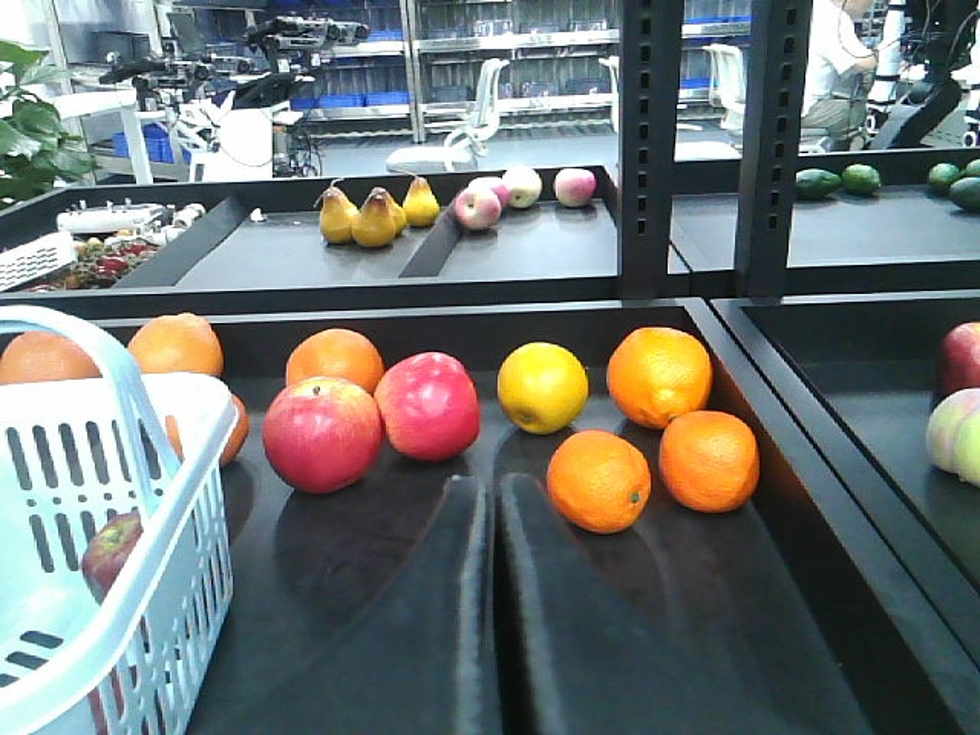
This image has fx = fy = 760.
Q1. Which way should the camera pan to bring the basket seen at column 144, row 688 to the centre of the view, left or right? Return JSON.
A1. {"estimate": "left"}

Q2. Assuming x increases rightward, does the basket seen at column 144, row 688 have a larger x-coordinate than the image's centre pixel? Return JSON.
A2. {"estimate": "no"}

